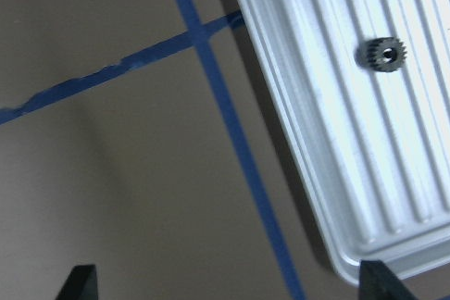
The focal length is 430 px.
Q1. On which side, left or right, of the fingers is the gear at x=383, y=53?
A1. right

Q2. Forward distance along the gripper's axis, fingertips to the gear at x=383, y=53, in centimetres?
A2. 11.2

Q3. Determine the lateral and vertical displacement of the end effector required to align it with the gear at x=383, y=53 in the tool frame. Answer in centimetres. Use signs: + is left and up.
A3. [-10.3, 8.5]

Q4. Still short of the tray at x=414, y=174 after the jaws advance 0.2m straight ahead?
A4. No

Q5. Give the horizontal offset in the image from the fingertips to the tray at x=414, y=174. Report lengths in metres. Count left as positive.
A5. -0.134

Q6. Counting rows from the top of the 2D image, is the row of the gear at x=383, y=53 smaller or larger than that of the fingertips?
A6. Smaller

